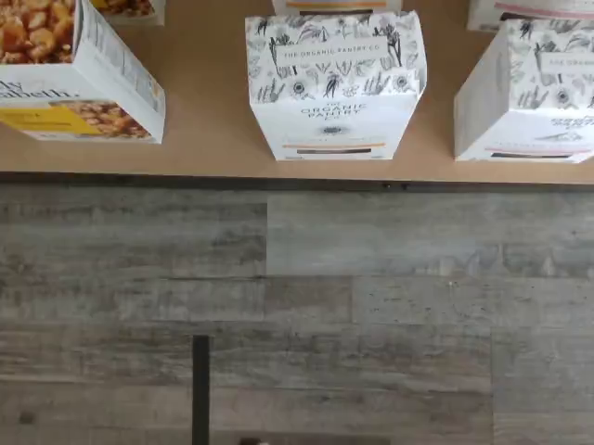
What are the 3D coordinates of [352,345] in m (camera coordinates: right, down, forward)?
(0.052, 0.125, 0.618)

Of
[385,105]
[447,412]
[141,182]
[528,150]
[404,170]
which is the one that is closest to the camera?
[385,105]

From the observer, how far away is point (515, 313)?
0.611m

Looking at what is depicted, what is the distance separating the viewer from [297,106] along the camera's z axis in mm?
399

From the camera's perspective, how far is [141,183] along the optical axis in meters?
0.648

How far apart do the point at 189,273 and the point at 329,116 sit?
0.966 feet

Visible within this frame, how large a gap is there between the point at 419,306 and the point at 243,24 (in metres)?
0.356

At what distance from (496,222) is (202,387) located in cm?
37.4

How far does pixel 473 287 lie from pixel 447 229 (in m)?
0.070

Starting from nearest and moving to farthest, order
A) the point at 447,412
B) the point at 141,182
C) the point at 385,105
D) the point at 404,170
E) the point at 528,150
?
the point at 385,105 → the point at 528,150 → the point at 404,170 → the point at 447,412 → the point at 141,182

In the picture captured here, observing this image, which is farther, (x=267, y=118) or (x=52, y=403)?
(x=52, y=403)

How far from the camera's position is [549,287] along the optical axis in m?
0.613

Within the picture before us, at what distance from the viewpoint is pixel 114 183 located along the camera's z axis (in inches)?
25.65

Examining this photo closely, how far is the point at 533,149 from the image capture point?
19.31 inches

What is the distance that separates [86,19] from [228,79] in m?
0.203

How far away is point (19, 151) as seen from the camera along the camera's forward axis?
0.586m

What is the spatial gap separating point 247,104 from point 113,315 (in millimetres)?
282

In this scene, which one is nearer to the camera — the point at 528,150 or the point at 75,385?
the point at 528,150

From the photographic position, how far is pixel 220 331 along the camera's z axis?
0.628 metres

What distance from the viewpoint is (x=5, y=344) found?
642 mm

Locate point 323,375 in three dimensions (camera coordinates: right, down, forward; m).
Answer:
(0.020, 0.157, 0.617)

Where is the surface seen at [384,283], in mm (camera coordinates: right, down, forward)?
(89, 56, 624)

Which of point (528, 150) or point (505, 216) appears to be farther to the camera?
point (505, 216)
